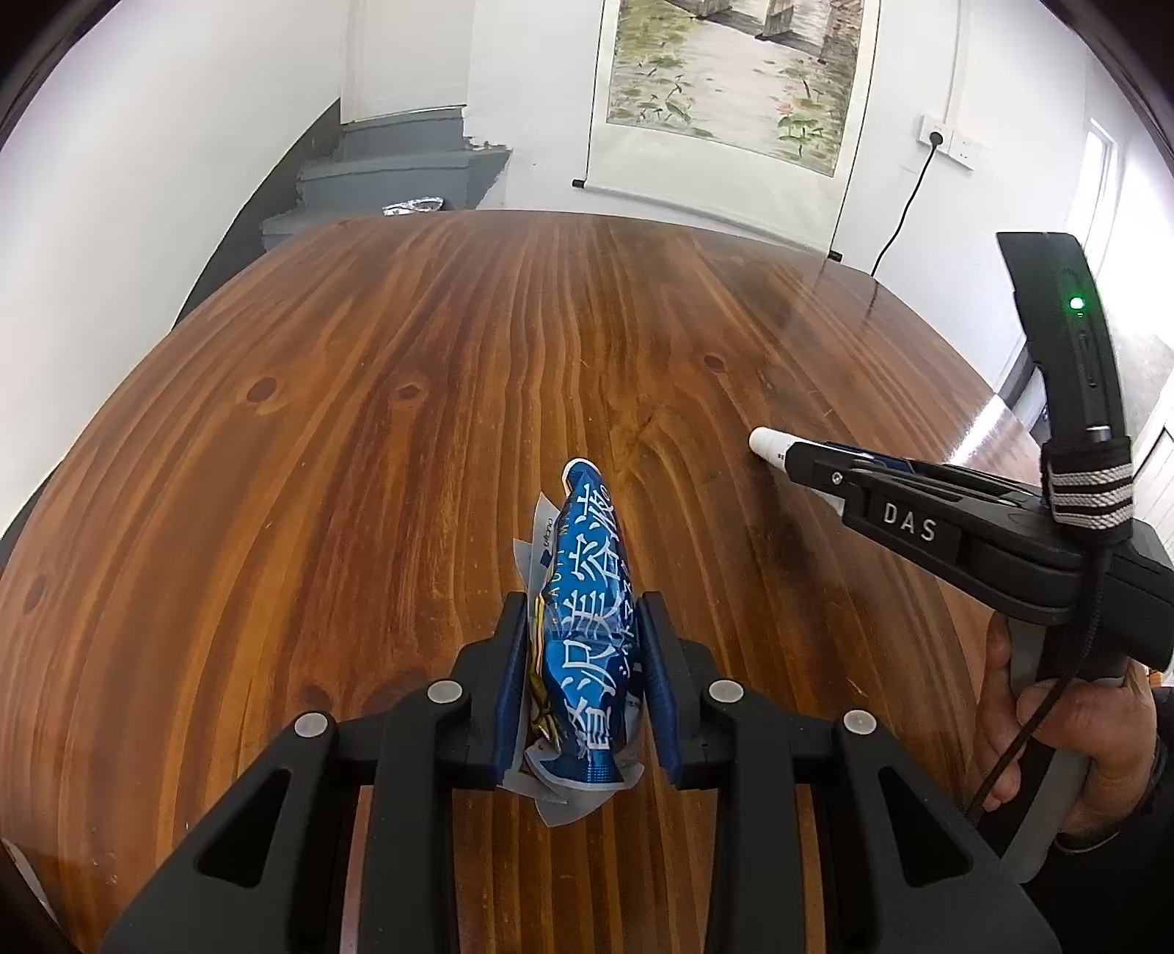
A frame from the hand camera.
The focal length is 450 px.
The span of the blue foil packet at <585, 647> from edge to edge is 0.9 inches.
